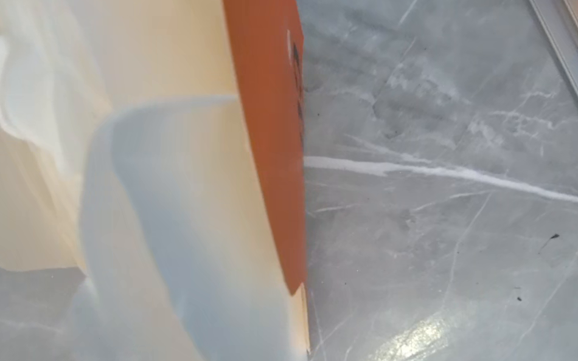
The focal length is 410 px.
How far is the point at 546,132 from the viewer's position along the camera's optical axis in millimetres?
182

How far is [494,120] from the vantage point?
18.4cm

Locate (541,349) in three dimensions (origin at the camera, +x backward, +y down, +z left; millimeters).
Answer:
(-171, 71, -114)

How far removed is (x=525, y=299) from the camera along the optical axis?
0.570 ft

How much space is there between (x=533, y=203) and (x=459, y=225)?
0.116 feet

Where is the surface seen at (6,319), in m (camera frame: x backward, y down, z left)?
(-0.182, 0.058, 0.123)

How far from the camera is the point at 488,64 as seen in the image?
0.612 feet

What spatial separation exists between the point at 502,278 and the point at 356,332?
0.070 metres

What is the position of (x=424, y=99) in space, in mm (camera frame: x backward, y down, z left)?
(-186, -33, -61)

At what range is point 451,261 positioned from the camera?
17.7 centimetres

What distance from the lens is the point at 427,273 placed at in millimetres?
177

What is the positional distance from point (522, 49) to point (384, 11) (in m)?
0.064

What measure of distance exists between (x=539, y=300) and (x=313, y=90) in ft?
0.444

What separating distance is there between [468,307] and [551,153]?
2.97 inches

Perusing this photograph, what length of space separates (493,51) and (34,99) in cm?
17.9

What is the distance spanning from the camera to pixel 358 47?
0.622 feet

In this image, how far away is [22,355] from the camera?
18.0 centimetres

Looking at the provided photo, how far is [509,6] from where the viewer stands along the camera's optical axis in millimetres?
190
